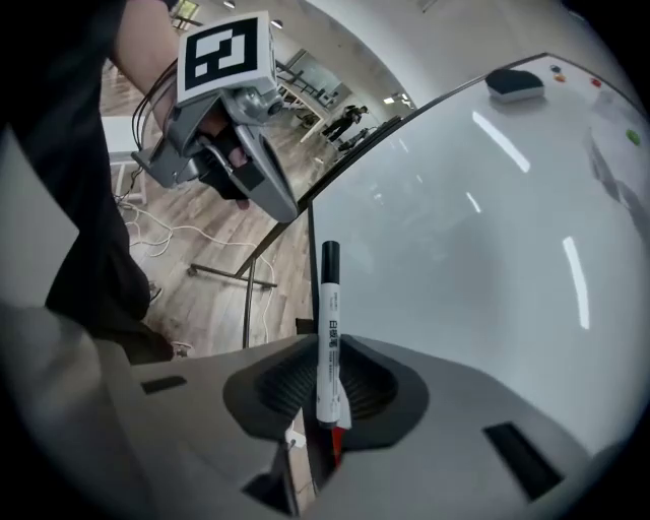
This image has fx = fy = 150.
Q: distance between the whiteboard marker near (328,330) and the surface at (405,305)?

112 mm

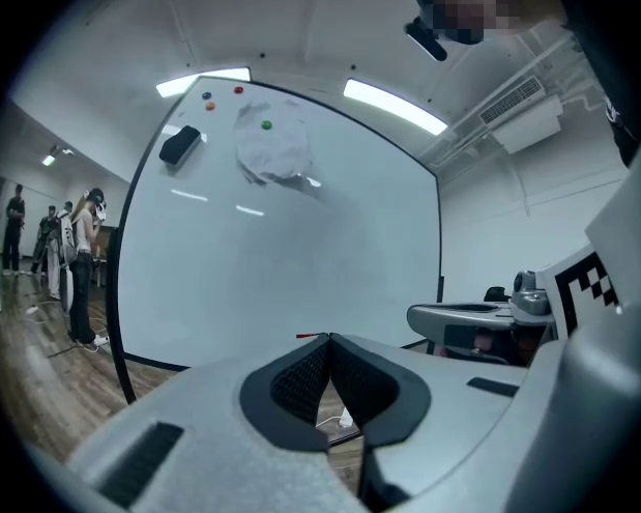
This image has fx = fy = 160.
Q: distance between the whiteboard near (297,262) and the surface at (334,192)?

239 mm

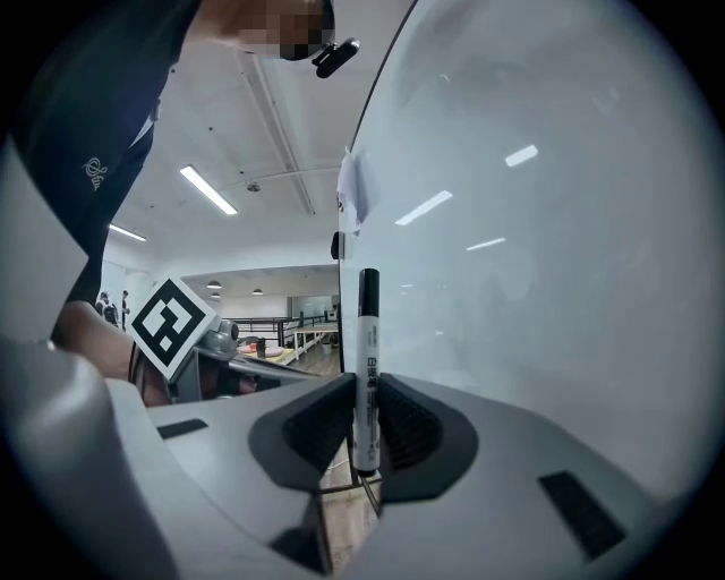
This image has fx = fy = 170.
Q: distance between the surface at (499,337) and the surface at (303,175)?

3160 mm

